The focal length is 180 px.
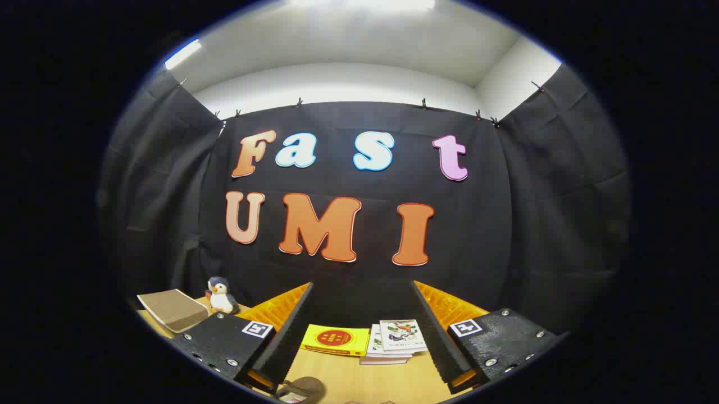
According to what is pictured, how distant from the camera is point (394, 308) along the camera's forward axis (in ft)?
2.250

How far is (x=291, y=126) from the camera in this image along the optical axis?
0.890 metres

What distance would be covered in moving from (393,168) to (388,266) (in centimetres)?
48.9

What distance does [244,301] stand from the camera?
757mm

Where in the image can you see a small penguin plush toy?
[220,297]

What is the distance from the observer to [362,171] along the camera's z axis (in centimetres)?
80.3

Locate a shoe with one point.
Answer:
(300, 388)

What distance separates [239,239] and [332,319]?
26.39 inches

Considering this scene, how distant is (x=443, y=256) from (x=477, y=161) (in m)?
0.565

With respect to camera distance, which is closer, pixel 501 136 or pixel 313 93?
pixel 501 136

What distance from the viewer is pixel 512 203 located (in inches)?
28.53

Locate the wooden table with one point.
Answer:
(359, 378)

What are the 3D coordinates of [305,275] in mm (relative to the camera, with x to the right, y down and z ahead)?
(-271, 339, 746)

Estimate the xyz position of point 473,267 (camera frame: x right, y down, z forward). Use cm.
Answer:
(49.4, 30.5, 70.1)

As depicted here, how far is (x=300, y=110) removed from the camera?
35.78 inches

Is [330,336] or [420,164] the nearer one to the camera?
[330,336]

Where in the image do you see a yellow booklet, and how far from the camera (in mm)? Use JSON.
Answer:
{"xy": [336, 340], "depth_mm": 458}

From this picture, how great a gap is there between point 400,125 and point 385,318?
105.4 cm

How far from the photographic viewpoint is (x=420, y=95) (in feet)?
3.345

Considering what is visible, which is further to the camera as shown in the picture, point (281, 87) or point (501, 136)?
point (281, 87)

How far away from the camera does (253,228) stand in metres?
0.808
